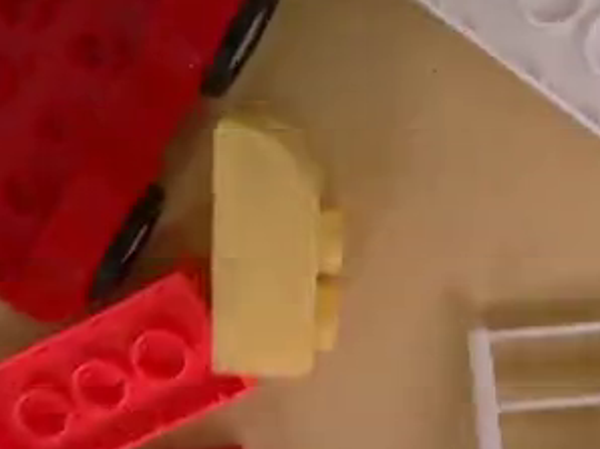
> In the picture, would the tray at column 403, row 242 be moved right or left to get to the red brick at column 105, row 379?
left
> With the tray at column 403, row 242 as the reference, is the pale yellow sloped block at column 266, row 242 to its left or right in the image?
left
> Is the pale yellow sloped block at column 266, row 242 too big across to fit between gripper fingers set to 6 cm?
No.
